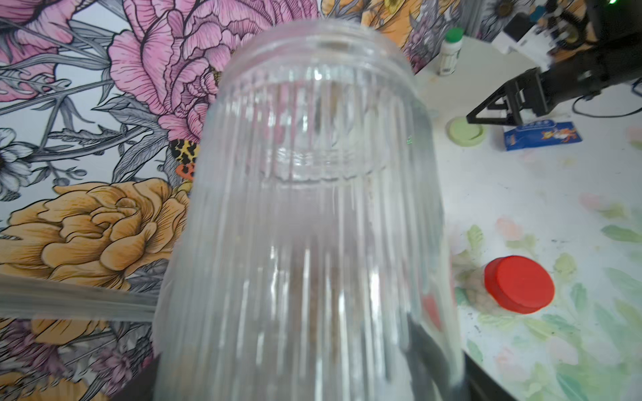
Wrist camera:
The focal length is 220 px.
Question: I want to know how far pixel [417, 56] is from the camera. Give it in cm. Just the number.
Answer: 67.3

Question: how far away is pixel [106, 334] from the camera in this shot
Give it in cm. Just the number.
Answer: 43.6

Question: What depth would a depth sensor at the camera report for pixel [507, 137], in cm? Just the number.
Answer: 51.3

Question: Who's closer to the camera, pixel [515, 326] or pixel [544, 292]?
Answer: pixel [544, 292]

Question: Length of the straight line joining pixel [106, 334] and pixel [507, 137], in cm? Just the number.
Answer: 92.6

